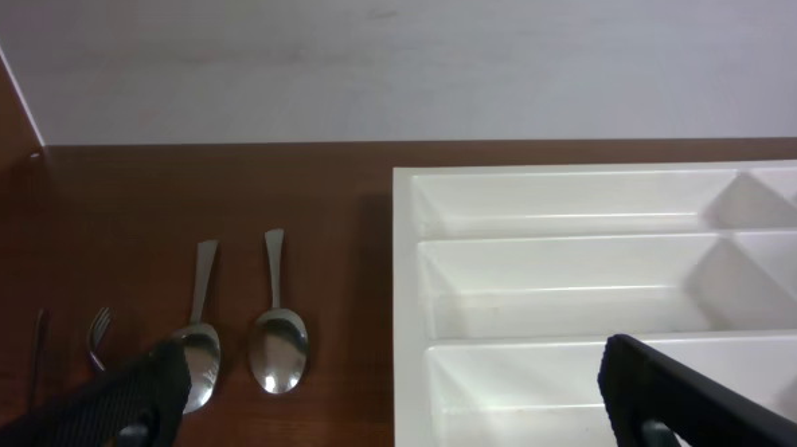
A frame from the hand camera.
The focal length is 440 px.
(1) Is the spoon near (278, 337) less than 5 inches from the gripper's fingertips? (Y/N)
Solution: N.
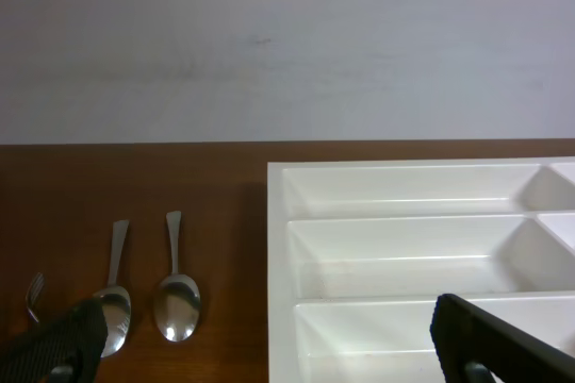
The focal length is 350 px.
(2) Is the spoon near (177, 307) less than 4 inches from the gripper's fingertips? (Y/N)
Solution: N.
